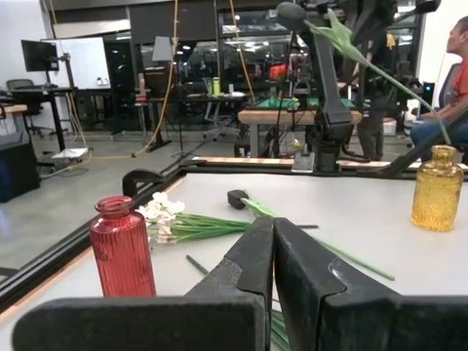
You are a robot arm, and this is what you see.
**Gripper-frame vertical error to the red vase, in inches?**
3.6 inches down in the wrist view.

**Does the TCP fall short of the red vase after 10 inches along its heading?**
no

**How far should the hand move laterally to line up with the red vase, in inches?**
Roughly 4.9 inches left for the red vase.

